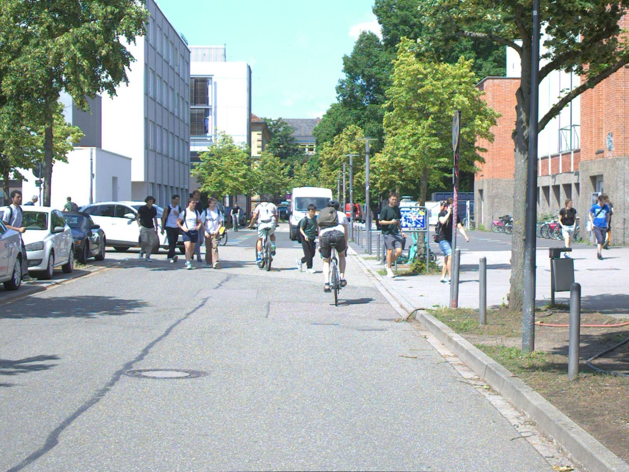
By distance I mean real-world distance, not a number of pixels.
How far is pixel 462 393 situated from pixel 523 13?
7426 millimetres

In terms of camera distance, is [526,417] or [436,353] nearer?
[526,417]

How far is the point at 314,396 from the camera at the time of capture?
36.6ft

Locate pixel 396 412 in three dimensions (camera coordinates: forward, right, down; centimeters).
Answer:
(1017, 61, 132)

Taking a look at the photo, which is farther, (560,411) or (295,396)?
(295,396)

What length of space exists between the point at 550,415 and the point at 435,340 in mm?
6771

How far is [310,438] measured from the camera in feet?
29.7

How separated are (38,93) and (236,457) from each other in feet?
79.8

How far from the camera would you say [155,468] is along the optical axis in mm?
8008

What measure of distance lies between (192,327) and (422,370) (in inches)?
200

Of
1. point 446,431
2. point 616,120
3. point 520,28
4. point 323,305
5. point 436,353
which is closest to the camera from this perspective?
point 446,431

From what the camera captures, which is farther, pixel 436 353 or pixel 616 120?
pixel 616 120

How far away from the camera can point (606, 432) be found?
28.1 ft

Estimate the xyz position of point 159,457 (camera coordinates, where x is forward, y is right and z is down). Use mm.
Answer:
(8269, -948, 1347)

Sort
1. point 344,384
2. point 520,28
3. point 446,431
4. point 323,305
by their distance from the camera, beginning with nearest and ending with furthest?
1. point 446,431
2. point 344,384
3. point 520,28
4. point 323,305

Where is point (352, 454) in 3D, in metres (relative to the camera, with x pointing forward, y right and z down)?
(8.50, 0.24, 1.37)

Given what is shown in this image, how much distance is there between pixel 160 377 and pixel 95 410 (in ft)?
7.32

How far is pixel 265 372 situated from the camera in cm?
1259

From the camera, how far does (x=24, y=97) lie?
31.3 m

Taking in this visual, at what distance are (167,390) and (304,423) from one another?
80.4 inches

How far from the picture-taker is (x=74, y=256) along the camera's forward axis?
28.3 m

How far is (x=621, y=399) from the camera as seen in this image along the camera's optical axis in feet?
32.1

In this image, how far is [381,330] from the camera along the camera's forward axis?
17.7 m
